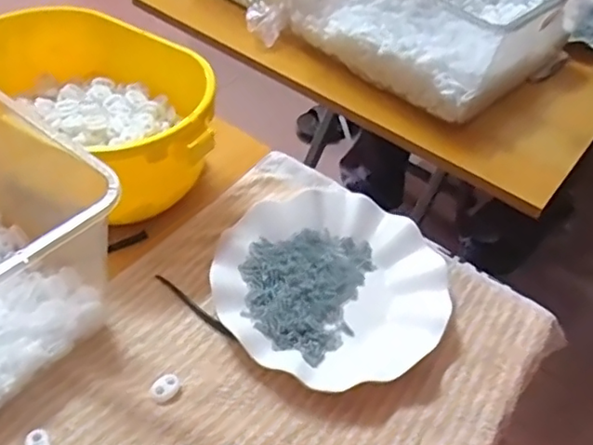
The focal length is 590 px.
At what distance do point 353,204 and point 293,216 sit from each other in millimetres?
56

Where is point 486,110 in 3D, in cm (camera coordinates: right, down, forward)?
(22.3, -13.1, 69.6)

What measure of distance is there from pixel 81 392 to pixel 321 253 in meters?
0.21

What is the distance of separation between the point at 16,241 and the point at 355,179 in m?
0.79

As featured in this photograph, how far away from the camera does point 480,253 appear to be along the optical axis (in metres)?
1.35

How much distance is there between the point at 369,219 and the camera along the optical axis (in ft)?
1.71

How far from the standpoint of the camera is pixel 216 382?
422 mm

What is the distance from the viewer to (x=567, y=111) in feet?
2.60

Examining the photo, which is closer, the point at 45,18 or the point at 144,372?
the point at 144,372

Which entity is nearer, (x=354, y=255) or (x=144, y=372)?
(x=144, y=372)

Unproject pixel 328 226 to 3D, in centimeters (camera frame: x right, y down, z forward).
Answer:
(2.8, 0.4, 52.0)

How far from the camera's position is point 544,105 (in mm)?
770

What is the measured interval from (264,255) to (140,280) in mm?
103

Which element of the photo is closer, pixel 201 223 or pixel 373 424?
pixel 373 424

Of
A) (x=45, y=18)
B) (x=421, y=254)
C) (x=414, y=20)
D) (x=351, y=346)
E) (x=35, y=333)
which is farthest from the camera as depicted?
(x=414, y=20)

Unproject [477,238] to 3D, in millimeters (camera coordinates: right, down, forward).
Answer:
(406, 36, 1337)

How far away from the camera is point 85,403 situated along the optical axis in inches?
15.70

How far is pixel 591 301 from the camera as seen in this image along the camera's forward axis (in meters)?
1.33

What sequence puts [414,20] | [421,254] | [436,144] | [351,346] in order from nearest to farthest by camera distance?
[351,346], [421,254], [436,144], [414,20]

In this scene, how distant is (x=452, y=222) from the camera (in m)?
1.34

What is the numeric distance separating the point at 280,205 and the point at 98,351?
0.19 meters

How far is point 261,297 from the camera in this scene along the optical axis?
0.46m

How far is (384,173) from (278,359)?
94.5cm
